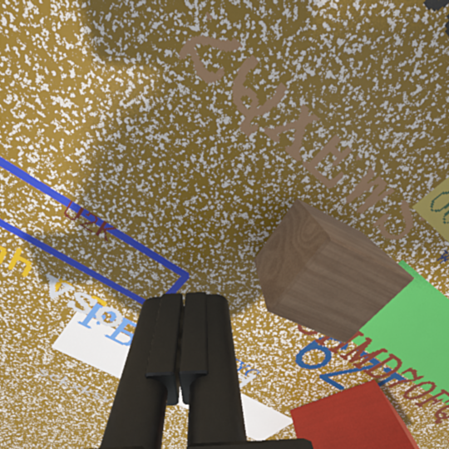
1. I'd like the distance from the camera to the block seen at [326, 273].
73 millimeters from the camera.
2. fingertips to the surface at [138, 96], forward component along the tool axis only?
Looks like 17 millimeters.
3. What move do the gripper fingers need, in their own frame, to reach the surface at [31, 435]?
To get to the surface at [31, 435]: 110 millimeters left, 132 millimeters down and 23 millimeters forward.
